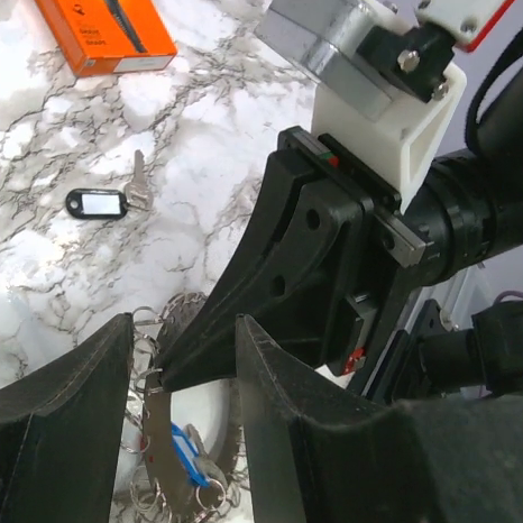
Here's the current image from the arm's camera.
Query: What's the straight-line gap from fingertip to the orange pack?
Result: That's about 291 mm.
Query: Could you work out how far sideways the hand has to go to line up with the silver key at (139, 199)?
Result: It's 42 mm to the left.
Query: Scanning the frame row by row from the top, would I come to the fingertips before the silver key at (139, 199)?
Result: No.
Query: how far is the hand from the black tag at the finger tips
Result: My estimate: 188 mm.
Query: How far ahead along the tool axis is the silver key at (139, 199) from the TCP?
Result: That'd be 180 mm.
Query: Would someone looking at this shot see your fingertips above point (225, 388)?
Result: Yes.
